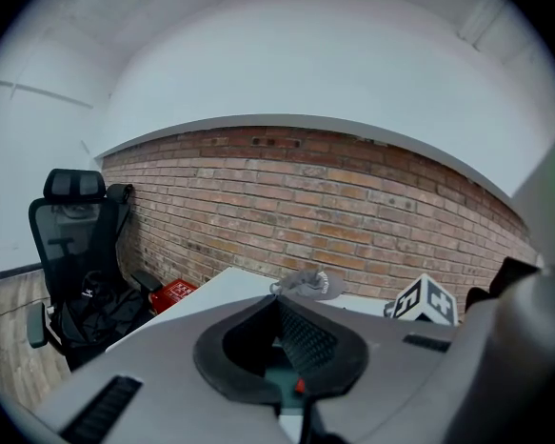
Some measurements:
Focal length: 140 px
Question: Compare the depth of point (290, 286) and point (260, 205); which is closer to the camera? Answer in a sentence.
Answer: Comparing how far point (290, 286) and point (260, 205) are from the camera, the nearer is point (290, 286).

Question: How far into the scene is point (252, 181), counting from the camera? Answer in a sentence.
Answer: Relative to the camera, point (252, 181) sits at a depth of 0.647 m.

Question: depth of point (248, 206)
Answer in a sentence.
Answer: The image puts point (248, 206) at a depth of 0.659 m.

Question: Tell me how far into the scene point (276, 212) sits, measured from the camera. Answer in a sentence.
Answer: From the lens, point (276, 212) is about 0.633 m away.

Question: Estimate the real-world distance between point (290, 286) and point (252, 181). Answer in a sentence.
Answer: Point (290, 286) and point (252, 181) are 0.481 m apart.

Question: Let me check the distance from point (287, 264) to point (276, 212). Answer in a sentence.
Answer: Between point (287, 264) and point (276, 212), the distance is 0.239 m.

